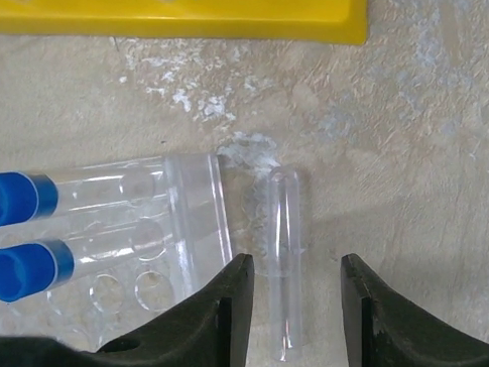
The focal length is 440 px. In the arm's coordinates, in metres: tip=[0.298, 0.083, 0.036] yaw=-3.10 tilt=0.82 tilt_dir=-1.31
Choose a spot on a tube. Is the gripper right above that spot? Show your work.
Tube: pixel (282, 185)
Where the gripper would land: (312, 250)
Gap right in the picture ≈ -0.011 m
Gap up in the picture ≈ 0.026 m
Picture right, in the arm's axes = (cos(yaw), sin(yaw)) = (cos(-3.10), sin(-3.10)) = (-0.999, -0.042)
Picture up, in the arm's axes = (-sin(yaw), cos(yaw)) = (0.042, -0.999)
Move = gap right × picture right + gap up × picture up = -0.011 × (-0.999, -0.042) + 0.026 × (0.042, -0.999) = (0.012, -0.026) m
Target = tip + move = (0.298, 0.083) + (0.012, -0.026) = (0.310, 0.057) m
Length of the move = √(0.012² + (-0.026)²) = 0.029 m
Lined up (within 0.02 m)? 0.029 ≥ 0.02, so no
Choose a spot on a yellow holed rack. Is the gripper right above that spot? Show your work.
Yellow holed rack: pixel (146, 3)
Where the gripper would land: (312, 250)
Gap right in the picture ≈ -0.058 m
Gap up in the picture ≈ 0.093 m
Picture right, in the arm's axes = (cos(yaw), sin(yaw)) = (cos(-3.10), sin(-3.10)) = (-0.999, -0.042)
Picture up, in the arm's axes = (-sin(yaw), cos(yaw)) = (0.042, -0.999)
Move = gap right × picture right + gap up × picture up = -0.058 × (-0.999, -0.042) + 0.093 × (0.042, -0.999) = (0.062, -0.090) m
Target = tip + move = (0.298, 0.083) + (0.062, -0.090) = (0.360, -0.007) m
Length of the move = √(0.062² + (-0.090)²) = 0.109 m
Lined up (within 0.02 m)? 0.109 ≥ 0.02, so no
